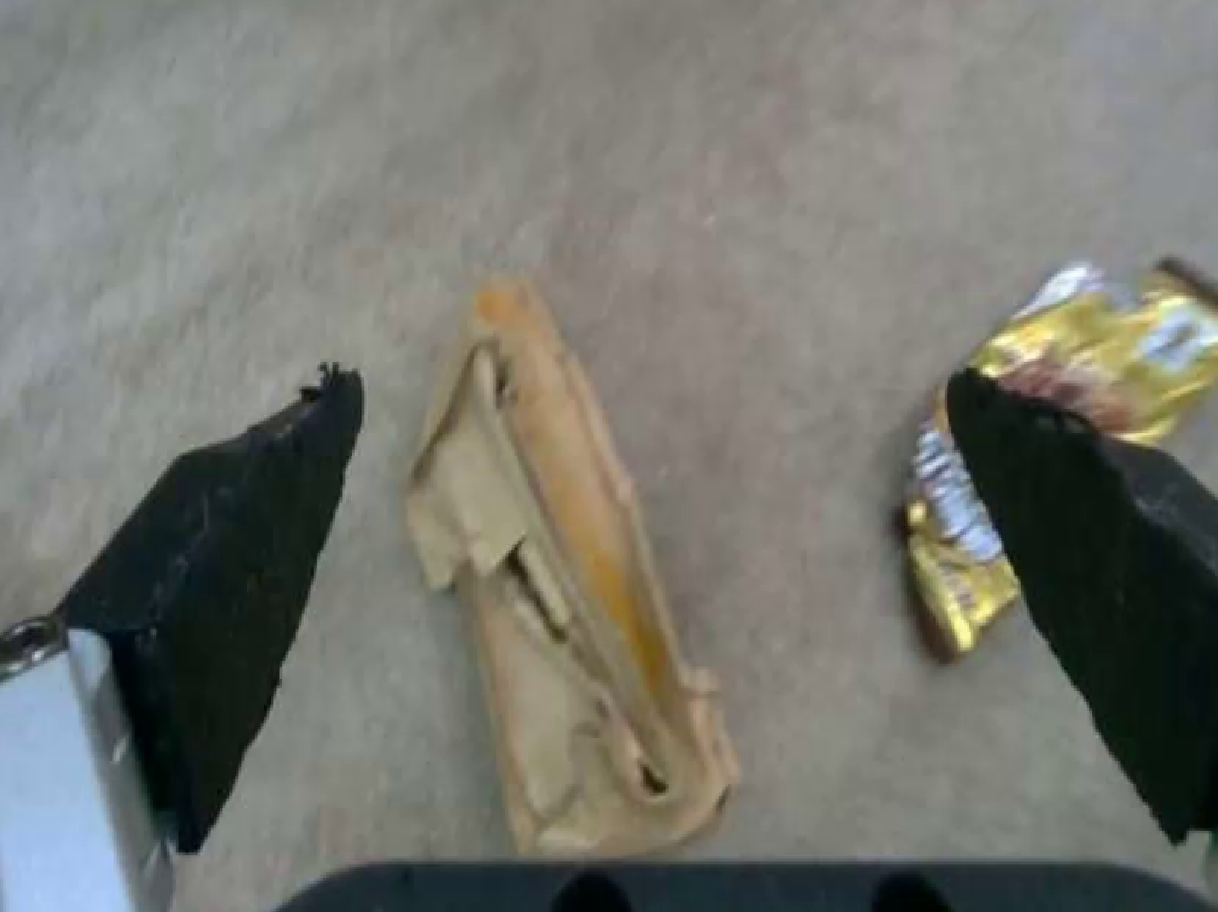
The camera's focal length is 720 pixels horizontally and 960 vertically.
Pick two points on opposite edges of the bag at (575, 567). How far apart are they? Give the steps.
Physical size ~ 7.8 cm
Edges: (463, 605), (648, 543)
Size in the image = sqrt((648 - 463)**2 + (605 - 543)**2) = 195 px
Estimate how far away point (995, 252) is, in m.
0.384
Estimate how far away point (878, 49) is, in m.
0.433
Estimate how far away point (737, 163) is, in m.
0.397
